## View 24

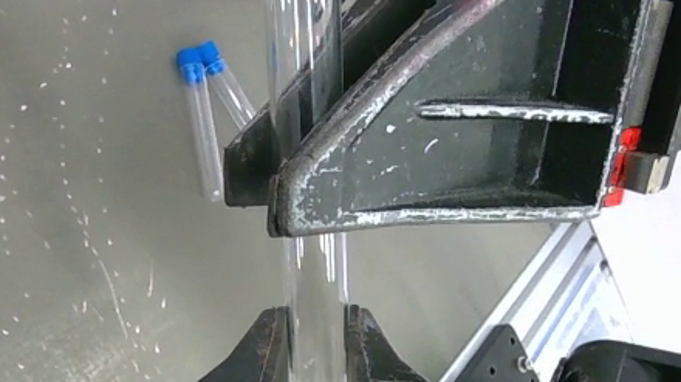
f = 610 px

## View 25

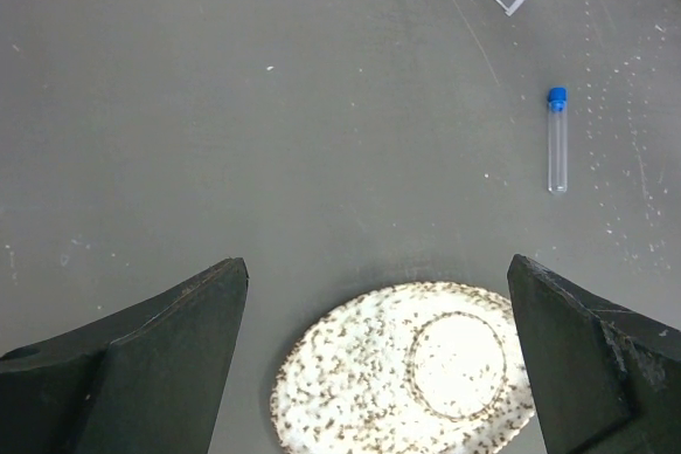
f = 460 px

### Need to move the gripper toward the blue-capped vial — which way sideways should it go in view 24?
left

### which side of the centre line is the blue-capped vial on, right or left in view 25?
right

